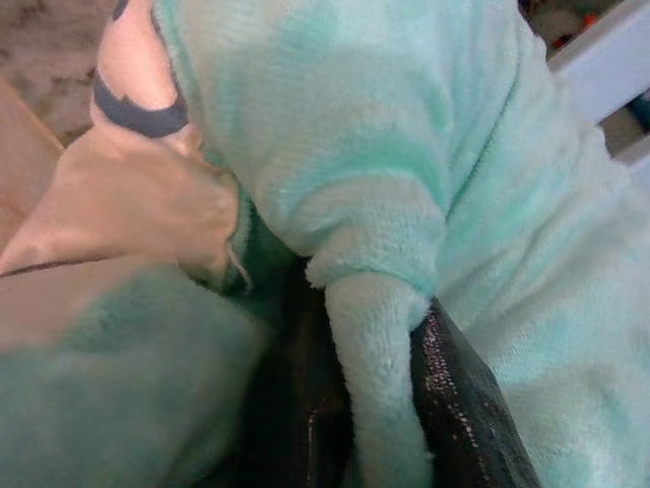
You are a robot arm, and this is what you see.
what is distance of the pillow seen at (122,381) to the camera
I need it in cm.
The pillow seen at (122,381) sits about 6.0 cm away.

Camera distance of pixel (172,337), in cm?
Roughly 6.9 cm from the viewpoint.

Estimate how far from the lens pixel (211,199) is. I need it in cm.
Maybe 8.8 cm.

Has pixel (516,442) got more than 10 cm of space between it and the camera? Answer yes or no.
No

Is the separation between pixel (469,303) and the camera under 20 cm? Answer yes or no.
Yes

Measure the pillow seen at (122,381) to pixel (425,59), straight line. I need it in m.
It's about 0.076 m.

